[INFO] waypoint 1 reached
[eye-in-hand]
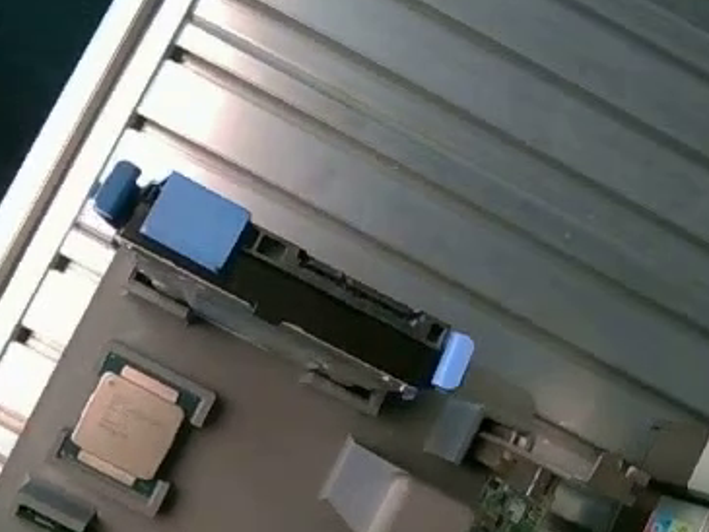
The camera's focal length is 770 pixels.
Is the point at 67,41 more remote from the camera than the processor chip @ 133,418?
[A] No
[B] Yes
[B]
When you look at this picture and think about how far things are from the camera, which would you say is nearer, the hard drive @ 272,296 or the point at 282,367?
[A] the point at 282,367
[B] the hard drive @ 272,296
[B]
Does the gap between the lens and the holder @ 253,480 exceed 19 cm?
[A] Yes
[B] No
[A]
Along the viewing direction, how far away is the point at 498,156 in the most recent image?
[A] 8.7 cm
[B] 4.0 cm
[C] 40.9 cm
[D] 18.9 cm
[C]
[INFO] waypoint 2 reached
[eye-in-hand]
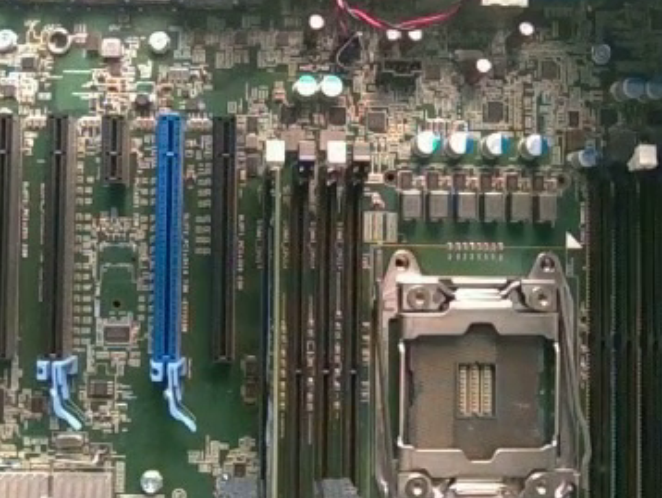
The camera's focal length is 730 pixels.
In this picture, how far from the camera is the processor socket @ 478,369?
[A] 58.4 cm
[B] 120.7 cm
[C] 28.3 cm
[C]
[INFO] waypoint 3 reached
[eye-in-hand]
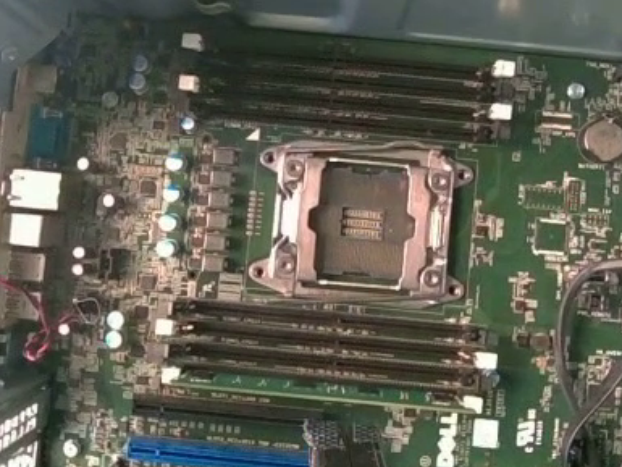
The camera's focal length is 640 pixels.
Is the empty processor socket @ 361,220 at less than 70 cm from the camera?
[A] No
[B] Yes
[B]
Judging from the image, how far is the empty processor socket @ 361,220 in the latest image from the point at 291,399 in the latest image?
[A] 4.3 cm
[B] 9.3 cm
[B]
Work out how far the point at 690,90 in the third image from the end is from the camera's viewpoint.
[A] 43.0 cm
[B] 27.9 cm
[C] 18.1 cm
[A]
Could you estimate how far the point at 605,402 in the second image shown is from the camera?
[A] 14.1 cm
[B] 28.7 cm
[B]
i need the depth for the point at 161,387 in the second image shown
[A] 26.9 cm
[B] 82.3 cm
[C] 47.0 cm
[A]
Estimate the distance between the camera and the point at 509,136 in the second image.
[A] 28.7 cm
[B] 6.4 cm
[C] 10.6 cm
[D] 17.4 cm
[A]
